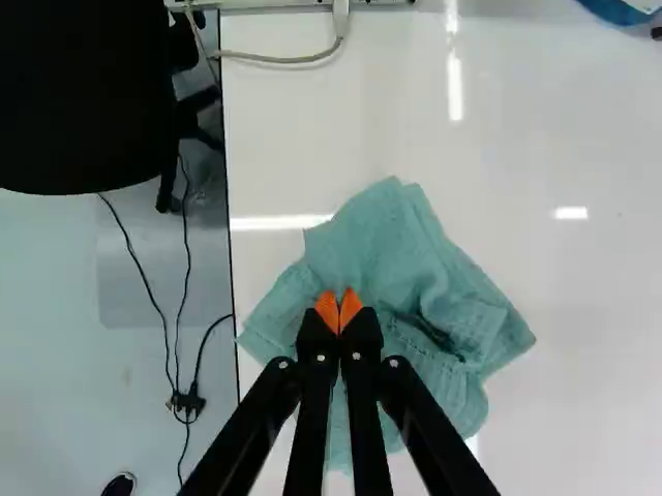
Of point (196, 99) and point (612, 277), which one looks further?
point (196, 99)

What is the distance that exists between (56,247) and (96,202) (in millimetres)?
263

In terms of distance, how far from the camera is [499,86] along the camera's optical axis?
223 millimetres

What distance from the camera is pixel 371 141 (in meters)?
0.221

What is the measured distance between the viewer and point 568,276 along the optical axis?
0.223m

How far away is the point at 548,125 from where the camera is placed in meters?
0.223

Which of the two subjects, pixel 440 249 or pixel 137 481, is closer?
pixel 440 249

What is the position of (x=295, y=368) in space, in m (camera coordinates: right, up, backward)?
(-0.023, -0.057, -0.125)

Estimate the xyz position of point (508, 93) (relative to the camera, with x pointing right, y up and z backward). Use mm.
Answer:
(154, 150, -223)

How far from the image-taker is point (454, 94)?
0.222 m

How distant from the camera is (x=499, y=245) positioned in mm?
223

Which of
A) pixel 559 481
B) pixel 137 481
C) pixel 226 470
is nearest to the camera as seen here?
pixel 226 470

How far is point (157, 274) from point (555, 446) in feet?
4.016

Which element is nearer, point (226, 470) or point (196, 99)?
point (226, 470)

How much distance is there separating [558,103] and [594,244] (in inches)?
5.31

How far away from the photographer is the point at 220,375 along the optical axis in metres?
0.995

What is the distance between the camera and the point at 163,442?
0.993 metres

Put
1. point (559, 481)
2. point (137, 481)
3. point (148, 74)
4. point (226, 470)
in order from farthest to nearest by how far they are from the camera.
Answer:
point (137, 481), point (148, 74), point (559, 481), point (226, 470)

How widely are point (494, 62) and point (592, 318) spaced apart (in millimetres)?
254

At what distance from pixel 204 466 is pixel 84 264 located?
136.6cm

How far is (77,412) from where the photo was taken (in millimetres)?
992

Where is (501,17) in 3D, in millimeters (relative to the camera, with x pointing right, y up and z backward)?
(150, 225, -223)

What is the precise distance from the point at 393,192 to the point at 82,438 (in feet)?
5.278
